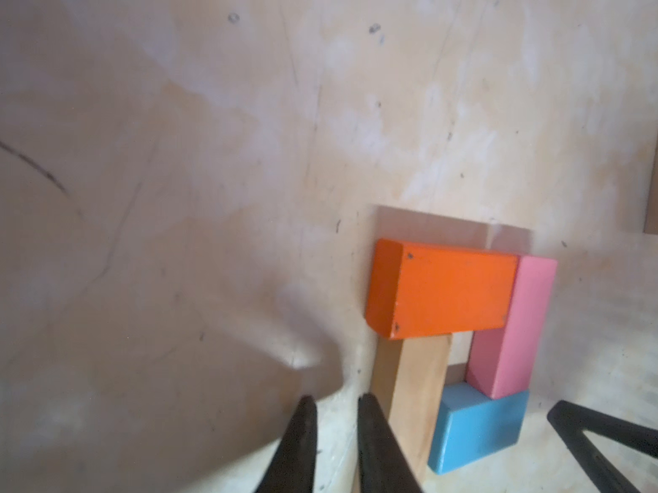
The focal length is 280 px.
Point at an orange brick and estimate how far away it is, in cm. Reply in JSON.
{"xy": [439, 289], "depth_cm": 9.7}
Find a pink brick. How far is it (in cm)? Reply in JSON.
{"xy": [504, 349], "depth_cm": 12.3}
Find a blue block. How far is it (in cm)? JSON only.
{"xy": [478, 426], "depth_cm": 12.5}
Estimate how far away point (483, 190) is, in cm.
12.0
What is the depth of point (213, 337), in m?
0.079
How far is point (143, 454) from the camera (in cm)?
7.6
